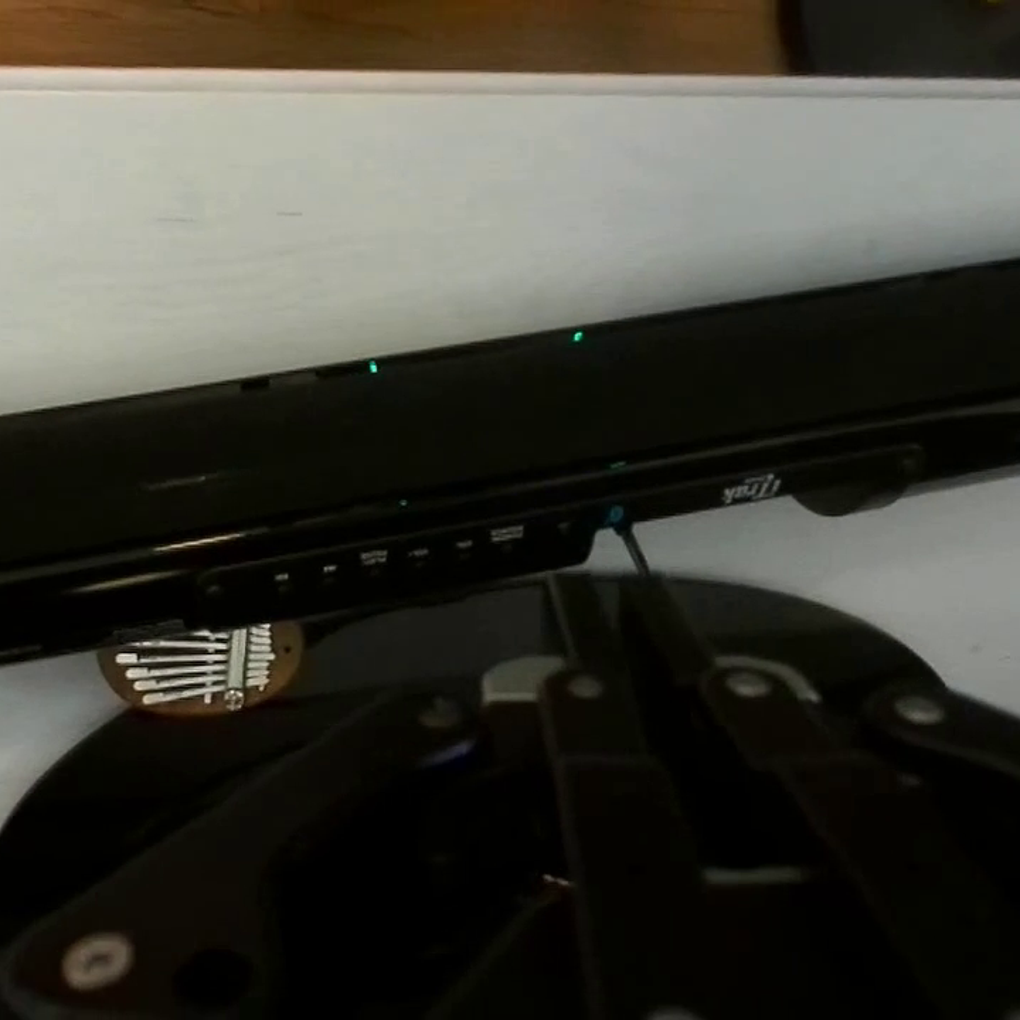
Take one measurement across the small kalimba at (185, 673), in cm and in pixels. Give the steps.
Real size ≈ 6.8 cm
Edges: (107, 681), (304, 663)
Size in pixels = √((304 − 107)² + (681 − 663)²) = 198 px
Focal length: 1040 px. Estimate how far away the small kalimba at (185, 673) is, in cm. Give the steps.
Depth = focal length × real size ÷ size in pixels = 1040 × 6.8 ÷ 198 = 35.7 cm
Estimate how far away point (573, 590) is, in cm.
15.7
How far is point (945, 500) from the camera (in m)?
0.413
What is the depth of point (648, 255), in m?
0.362
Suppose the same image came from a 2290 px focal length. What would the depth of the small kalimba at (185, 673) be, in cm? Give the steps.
Depth = focal length × real size ÷ size in pixels = 2290 × 6.8 ÷ 198 = 78.6 cm
